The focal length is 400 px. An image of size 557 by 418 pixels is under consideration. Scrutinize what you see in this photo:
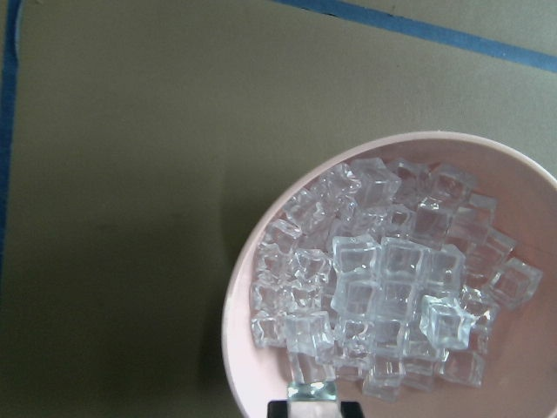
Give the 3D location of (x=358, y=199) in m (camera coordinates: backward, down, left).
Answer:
(-0.237, -0.005, -0.046)

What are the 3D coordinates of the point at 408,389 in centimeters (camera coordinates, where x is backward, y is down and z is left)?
(-27.9, 12.6, -8.9)

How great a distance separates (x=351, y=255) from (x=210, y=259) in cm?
10.8

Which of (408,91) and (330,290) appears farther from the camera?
(408,91)

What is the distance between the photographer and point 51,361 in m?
0.30

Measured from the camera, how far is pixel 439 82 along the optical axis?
0.28 m

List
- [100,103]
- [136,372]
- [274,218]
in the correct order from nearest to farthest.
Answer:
[274,218] → [100,103] → [136,372]

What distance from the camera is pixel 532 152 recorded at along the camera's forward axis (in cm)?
30.0

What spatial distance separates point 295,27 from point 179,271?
187 millimetres

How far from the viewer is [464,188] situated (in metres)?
0.24

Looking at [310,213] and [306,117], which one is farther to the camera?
[306,117]

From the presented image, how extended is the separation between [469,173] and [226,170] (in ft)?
0.51

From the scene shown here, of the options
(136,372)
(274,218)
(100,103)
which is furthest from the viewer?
(136,372)

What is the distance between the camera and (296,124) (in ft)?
0.92

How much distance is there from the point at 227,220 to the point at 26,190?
13.6 cm

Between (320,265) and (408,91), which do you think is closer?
(320,265)

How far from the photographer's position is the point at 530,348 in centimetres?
25.0

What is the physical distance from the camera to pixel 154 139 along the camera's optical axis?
0.27 m

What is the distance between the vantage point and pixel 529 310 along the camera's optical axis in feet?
0.82

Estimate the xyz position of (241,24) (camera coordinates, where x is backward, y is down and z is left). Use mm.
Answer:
(-263, -119, 25)

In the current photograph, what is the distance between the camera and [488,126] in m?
0.29

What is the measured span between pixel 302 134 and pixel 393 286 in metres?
0.12

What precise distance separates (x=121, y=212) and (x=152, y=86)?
0.289ft
